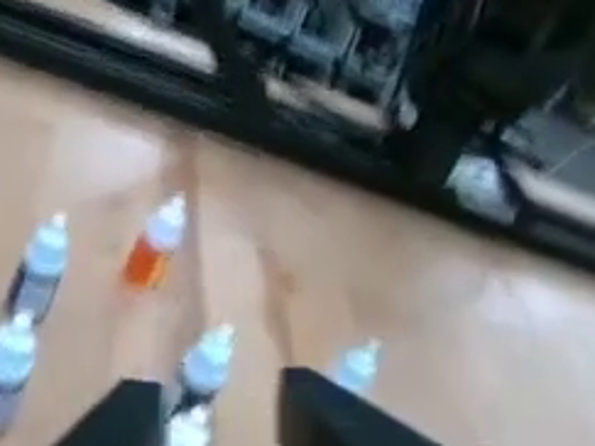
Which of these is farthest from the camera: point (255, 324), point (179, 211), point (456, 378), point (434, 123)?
point (434, 123)

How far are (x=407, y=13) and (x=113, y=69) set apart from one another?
1.769 m

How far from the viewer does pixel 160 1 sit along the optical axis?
221.7 centimetres

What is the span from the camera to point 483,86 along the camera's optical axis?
57.3 centimetres

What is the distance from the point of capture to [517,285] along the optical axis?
0.611 metres

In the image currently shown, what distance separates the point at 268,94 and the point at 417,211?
150mm

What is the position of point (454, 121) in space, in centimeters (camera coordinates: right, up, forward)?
(10.8, 7.2, 60.4)

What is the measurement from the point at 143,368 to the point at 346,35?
1.987 meters

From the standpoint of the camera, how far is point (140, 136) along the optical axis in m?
0.521

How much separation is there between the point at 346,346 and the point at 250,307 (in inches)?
2.21

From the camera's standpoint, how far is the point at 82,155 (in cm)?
46.4

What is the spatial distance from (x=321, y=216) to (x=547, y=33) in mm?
176

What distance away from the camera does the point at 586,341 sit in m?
0.585

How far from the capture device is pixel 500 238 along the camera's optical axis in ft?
2.161

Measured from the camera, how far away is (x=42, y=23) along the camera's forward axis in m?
0.549

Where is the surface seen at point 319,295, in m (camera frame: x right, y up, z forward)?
(0.010, -0.042, 0.466)

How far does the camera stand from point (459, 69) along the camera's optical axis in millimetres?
567

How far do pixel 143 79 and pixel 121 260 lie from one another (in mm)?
198

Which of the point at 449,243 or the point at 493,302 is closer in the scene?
the point at 493,302

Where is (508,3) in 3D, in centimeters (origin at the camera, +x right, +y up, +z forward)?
(12.7, 13.6, 53.4)

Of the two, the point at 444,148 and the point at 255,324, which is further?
the point at 444,148

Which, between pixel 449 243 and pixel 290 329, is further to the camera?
pixel 449 243

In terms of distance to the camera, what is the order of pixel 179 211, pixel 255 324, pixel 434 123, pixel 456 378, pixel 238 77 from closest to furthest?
pixel 179 211 < pixel 255 324 < pixel 456 378 < pixel 238 77 < pixel 434 123
